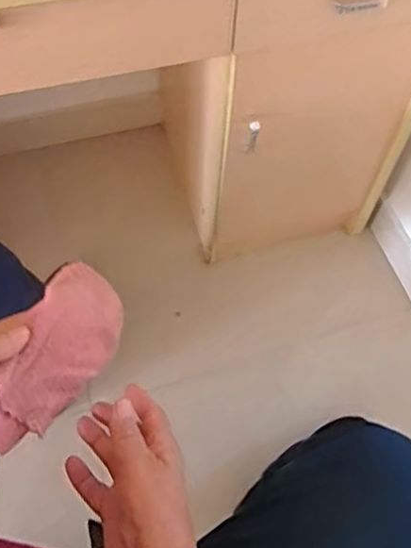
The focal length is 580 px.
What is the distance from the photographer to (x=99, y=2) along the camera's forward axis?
0.502 metres

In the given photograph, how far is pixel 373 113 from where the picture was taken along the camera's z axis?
2.614 feet

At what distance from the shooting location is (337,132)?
82.1 cm

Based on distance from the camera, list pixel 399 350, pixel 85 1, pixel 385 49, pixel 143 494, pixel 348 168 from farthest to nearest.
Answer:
1. pixel 399 350
2. pixel 348 168
3. pixel 385 49
4. pixel 85 1
5. pixel 143 494

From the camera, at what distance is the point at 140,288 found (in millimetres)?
1111

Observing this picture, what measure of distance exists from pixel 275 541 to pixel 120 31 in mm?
470

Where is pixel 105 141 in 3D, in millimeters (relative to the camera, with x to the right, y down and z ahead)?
(-220, -297, 1252)

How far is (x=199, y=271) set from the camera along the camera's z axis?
1114 millimetres

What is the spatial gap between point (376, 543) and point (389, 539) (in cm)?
1.1

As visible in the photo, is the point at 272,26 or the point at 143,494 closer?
the point at 143,494

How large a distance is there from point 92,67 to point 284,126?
1.010 ft

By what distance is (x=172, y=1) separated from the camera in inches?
20.69

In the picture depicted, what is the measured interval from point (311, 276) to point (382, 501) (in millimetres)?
627

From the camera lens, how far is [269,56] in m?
0.646

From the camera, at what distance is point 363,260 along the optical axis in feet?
3.691

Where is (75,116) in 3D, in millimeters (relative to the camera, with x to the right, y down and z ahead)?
(-272, -334, 1185)

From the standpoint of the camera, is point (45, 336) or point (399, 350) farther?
point (399, 350)

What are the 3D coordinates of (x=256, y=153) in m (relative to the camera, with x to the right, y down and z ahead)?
(0.076, -0.180, 0.830)

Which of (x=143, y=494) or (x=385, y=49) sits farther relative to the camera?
(x=385, y=49)

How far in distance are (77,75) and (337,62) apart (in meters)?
0.327

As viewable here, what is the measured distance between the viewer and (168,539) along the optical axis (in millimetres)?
441

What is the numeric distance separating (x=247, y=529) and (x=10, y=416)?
216 millimetres

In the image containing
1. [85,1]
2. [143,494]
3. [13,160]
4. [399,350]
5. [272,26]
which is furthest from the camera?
[13,160]
